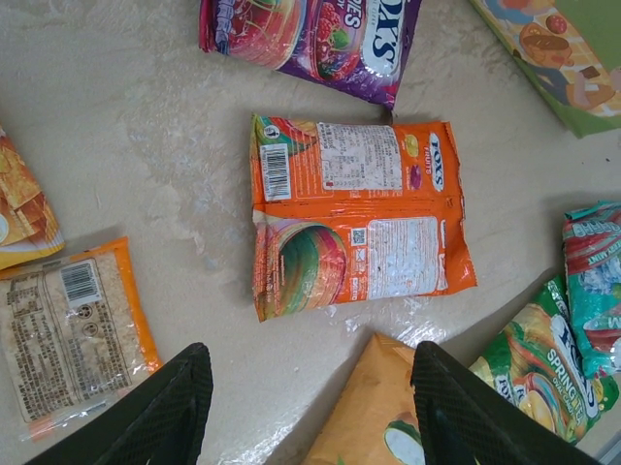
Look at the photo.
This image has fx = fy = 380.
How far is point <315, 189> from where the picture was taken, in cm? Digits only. 24.5
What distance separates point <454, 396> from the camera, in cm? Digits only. 7.1
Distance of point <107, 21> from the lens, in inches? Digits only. 9.3
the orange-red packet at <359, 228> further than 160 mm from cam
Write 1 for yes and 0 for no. 1
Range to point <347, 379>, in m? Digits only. 0.280
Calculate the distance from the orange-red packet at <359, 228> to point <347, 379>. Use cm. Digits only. 11.5
